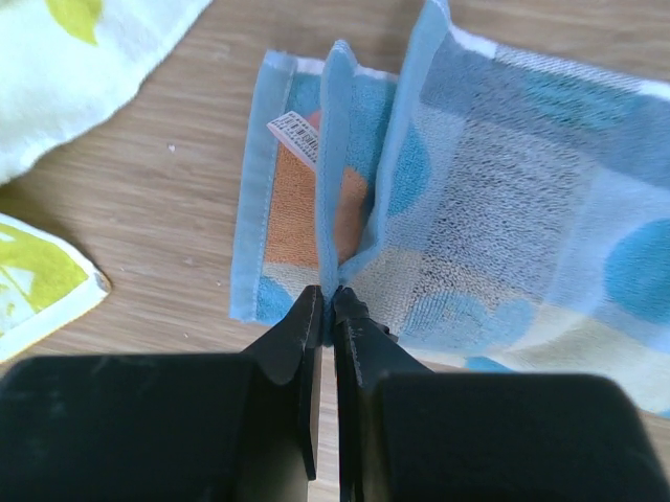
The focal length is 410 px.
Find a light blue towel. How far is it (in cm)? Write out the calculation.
Location: (513, 253)
Edge pixels: (441, 361), (512, 48)
Span in pixels = √((512 - 441)² + (361 - 48)²) = 321 px
True span ≈ 14.6 cm
Distance = focal length · true span / span in pixels = 410 · 14.6 / 321 = 18.6 cm
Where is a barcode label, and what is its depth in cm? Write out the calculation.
Location: (289, 128)
Edge pixels: (288, 149), (311, 126)
Span in pixels = √((311 - 288)² + (149 - 126)²) = 33 px
True span ≈ 1.5 cm
Distance = focal length · true span / span in pixels = 410 · 1.5 / 33 = 18.6 cm
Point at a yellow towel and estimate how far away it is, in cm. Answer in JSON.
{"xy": [49, 284], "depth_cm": 24.4}
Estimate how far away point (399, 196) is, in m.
0.18
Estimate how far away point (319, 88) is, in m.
0.18
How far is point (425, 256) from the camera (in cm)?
18.5
